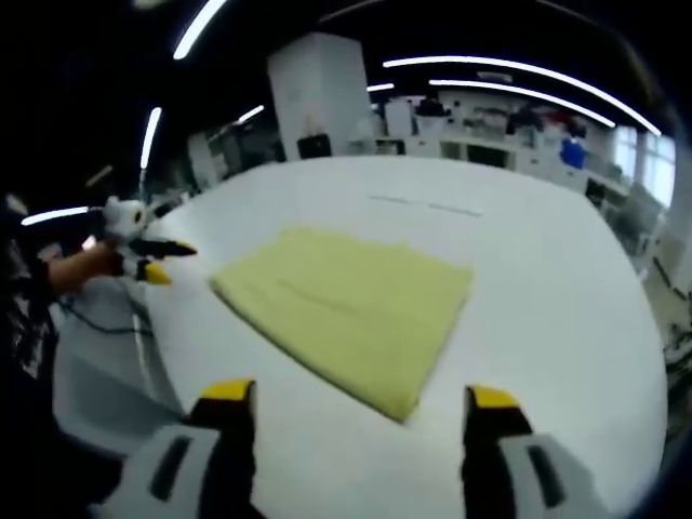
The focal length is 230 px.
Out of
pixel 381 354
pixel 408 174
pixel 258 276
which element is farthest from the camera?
pixel 408 174

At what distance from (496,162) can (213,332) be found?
350.3cm

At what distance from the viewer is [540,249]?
0.304m

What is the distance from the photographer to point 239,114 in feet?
13.675

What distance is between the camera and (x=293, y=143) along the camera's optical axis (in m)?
2.702

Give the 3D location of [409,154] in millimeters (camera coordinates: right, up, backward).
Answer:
(589, 1365, -2145)

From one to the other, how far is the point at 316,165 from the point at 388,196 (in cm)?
73.8

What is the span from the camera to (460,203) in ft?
1.558

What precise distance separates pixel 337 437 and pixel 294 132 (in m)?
3.365

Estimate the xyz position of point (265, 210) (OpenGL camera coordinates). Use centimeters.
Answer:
(-26.9, 20.8, -62.2)

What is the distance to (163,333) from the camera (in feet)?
0.874

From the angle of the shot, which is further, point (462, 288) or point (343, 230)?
point (343, 230)

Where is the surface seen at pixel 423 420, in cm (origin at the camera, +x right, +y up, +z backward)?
(5.6, -11.6, -15.5)

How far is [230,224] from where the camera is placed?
59.0 cm

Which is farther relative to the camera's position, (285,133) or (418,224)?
(285,133)

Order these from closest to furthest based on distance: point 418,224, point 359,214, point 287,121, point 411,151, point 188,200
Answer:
point 418,224 → point 359,214 → point 188,200 → point 411,151 → point 287,121

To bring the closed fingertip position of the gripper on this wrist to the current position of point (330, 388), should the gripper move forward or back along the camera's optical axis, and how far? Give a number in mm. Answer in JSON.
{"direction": "forward", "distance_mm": 63}

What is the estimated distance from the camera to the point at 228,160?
458.1 cm

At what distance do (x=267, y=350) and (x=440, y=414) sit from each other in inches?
7.40

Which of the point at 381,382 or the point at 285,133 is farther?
the point at 285,133

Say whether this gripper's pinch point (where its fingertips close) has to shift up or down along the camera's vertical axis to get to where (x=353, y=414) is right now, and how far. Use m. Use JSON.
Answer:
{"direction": "down", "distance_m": 0.059}

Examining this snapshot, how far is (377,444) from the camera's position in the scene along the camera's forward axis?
0.472 feet

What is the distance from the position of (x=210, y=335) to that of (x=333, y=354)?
179 mm

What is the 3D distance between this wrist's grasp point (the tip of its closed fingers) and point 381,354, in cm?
8.8

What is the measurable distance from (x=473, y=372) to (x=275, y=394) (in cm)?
18.9

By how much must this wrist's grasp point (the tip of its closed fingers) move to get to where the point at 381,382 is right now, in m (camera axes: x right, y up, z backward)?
(0.012, -0.037, -0.060)

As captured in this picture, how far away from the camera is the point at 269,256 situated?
38.9cm
